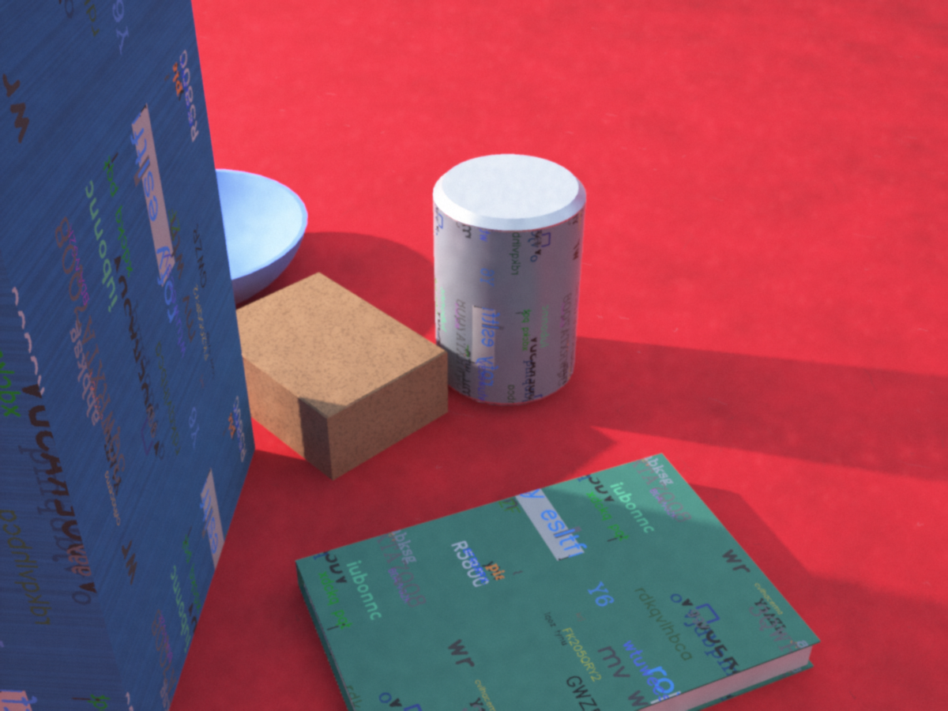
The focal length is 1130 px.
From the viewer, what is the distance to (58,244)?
0.313 meters

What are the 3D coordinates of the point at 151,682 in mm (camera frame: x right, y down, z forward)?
(-117, 118, 408)

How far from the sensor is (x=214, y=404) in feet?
1.566

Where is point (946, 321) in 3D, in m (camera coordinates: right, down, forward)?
(0.271, -0.020, 0.648)

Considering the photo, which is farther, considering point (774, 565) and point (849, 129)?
point (849, 129)

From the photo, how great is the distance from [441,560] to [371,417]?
0.091m

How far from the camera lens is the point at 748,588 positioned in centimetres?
46.1

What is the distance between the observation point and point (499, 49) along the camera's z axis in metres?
0.984

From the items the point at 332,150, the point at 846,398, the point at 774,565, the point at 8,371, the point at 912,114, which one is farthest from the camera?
the point at 912,114

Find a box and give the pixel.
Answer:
(337, 374)

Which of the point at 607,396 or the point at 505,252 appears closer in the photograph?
the point at 505,252

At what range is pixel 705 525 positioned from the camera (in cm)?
49.1

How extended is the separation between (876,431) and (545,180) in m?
0.209

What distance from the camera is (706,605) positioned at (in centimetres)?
45.4

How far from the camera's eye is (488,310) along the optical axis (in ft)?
1.787

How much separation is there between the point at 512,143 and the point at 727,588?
0.455 meters

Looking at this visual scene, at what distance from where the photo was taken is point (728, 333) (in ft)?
2.088

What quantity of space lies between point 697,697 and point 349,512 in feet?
0.583
